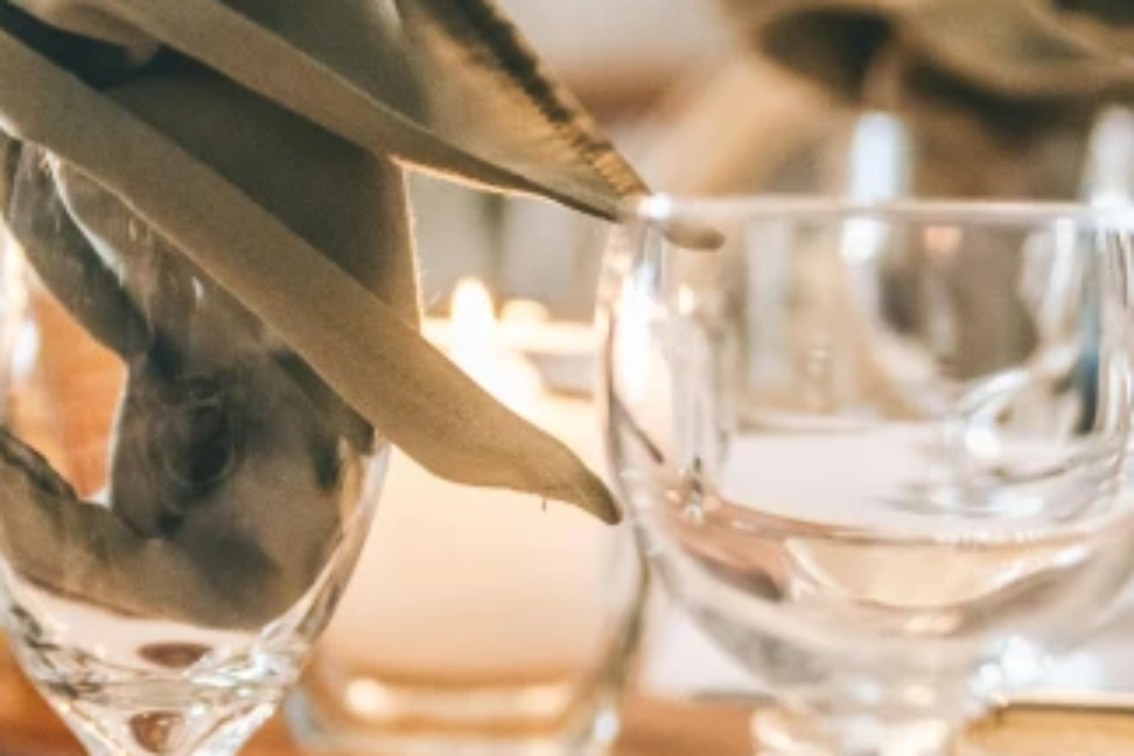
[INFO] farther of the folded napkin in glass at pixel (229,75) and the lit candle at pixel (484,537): The lit candle.
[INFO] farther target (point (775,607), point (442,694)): Point (442,694).
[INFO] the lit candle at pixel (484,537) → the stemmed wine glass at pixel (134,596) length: 23.6cm.
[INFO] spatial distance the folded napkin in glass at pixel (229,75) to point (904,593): 14.0cm.
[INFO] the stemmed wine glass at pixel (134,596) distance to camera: 75.3cm.
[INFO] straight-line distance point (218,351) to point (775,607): 11.5cm.
